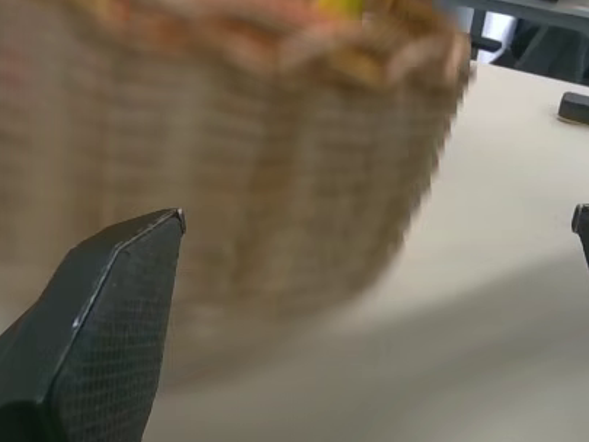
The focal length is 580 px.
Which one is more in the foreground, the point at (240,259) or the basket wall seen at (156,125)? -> the basket wall seen at (156,125)
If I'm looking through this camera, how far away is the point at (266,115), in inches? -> roughly 6 in
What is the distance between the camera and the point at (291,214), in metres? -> roughly 0.17 m
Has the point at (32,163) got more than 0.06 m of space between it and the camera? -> yes
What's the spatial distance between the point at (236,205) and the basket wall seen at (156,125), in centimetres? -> roughly 3 cm
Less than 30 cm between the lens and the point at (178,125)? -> yes
